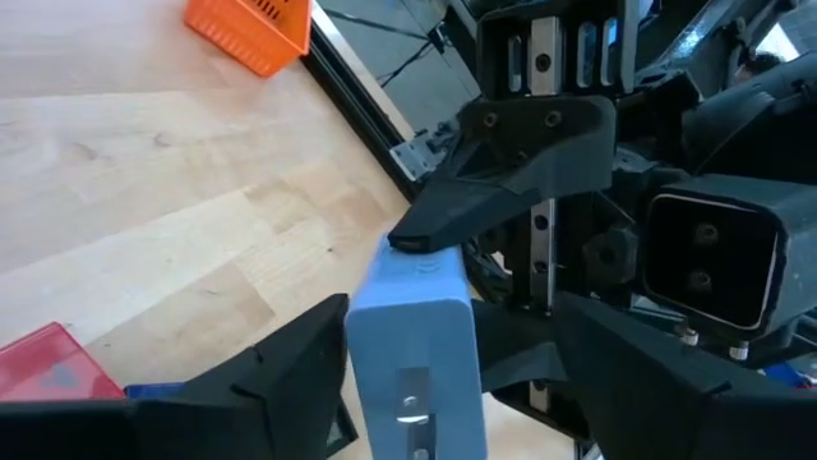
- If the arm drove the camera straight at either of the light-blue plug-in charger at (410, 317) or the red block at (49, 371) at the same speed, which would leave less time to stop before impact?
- the light-blue plug-in charger
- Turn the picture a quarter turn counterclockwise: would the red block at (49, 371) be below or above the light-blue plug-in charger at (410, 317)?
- below
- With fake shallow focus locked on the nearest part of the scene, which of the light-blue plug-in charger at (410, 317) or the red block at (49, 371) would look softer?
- the red block
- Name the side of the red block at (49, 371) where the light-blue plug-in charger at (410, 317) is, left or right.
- right
